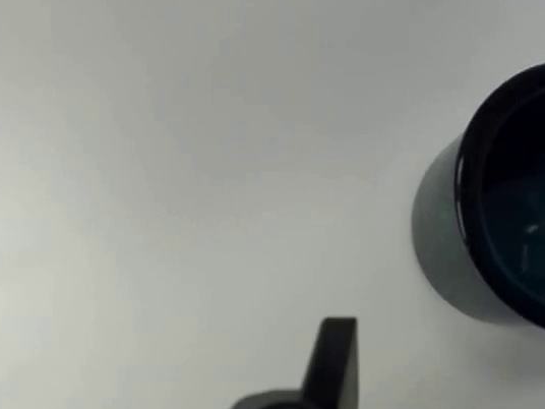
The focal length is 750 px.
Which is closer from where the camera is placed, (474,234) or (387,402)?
(474,234)

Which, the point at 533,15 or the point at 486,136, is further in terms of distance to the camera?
the point at 533,15

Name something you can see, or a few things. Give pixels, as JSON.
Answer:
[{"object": "mug", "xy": [445, 240]}]

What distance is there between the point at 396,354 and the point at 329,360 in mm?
220

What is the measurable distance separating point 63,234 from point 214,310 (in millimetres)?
71

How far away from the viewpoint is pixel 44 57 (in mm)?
357

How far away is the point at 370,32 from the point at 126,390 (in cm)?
20.1

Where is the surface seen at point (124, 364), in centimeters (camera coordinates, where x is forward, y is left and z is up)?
(33.8, 6.3, -7.0)

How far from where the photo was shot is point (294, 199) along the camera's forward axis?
1.159 feet

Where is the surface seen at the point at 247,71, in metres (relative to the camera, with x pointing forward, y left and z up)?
(0.362, 0.010, 0.061)

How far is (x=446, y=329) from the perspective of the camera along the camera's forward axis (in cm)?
34.7

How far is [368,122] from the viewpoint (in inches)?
14.21

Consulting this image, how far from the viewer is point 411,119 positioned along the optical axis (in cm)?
36.3

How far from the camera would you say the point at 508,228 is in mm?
331

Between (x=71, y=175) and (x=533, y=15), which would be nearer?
(x=71, y=175)

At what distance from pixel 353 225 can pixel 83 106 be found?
5.11 inches

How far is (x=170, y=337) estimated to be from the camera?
340mm

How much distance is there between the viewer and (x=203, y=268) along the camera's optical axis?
13.62 inches
